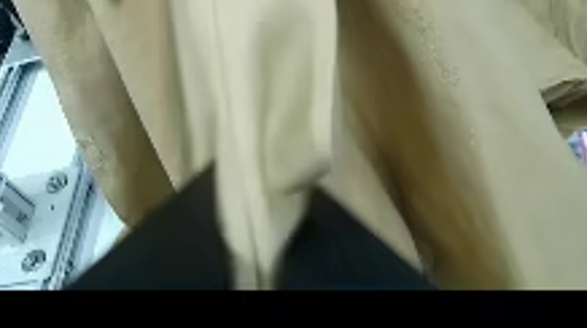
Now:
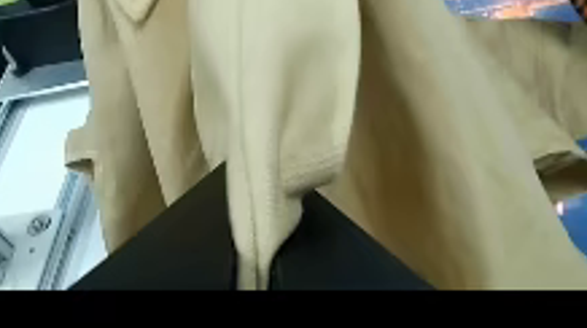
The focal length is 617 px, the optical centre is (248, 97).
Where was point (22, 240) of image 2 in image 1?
[42, 198]
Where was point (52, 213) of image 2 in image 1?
[69, 171]
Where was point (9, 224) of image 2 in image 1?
[28, 183]
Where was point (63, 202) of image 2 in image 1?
[79, 160]
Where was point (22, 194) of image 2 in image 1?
[39, 155]
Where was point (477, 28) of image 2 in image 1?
out of view
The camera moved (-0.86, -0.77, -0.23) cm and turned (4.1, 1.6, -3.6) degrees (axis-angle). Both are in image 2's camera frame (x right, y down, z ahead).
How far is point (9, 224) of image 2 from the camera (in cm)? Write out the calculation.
Match in image 1: (28, 183)
Lens distortion: small
Corrected for the turn = (28, 183) rotated by (-4.1, -1.6, 3.6) degrees = (-1, 215)
Shift in x = -1 − 9 = -10 px
Pixels from centre = -1 − 248 = -249 px
Depth = (focal length × move right − pixels from centre × move ahead) / shift = (617 × (-0.86) − (-249) × (-0.23)) / (-10) = (-530.62 − 57.27) / (-10) = -587.89 / (-10) = 58.8 cm
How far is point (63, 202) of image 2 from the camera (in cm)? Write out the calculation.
Match in image 1: (79, 160)
Lens distortion: small
Corrected for the turn = (79, 160) rotated by (-4.1, -1.6, 3.6) degrees = (54, 194)
Shift in x = 54 − 63 = -9 px, too small to triangulate
Depth ≈ 57.3 cm
